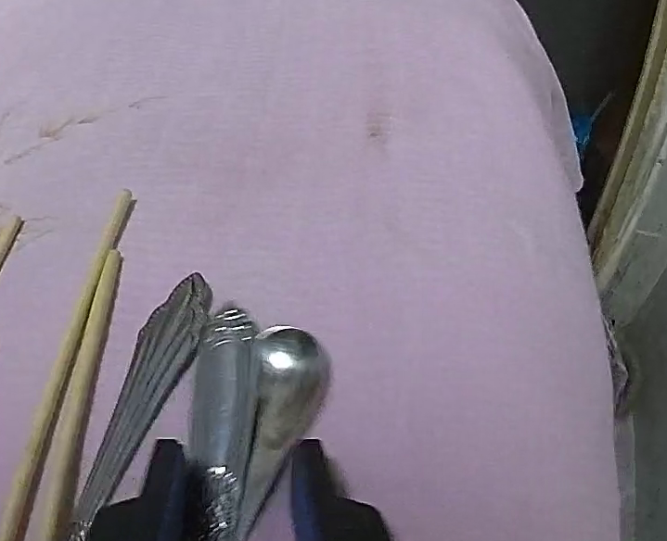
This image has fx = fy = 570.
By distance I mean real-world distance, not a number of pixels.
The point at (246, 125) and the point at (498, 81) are eleven centimetres apart.
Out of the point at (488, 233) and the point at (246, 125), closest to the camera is the point at (488, 233).
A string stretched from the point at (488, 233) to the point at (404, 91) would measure eight centimetres.
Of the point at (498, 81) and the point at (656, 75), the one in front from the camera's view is the point at (498, 81).
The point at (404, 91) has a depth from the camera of twenty-three centimetres.
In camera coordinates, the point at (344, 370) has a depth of fifteen centimetres.
